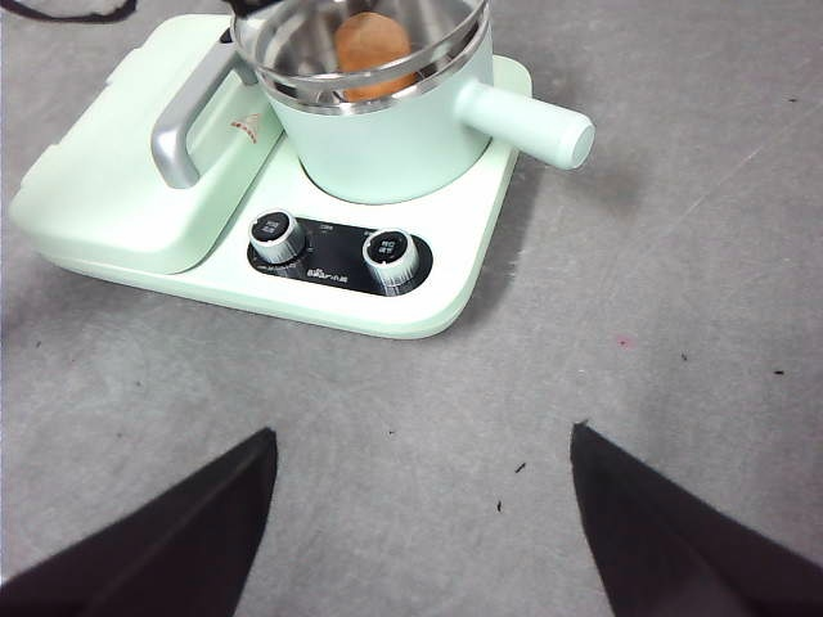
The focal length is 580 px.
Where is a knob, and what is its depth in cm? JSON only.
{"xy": [390, 251], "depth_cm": 36.2}
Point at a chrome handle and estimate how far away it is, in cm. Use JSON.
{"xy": [170, 153], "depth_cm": 38.5}
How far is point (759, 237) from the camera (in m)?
0.402
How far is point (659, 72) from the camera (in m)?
0.504
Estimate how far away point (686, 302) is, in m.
0.386
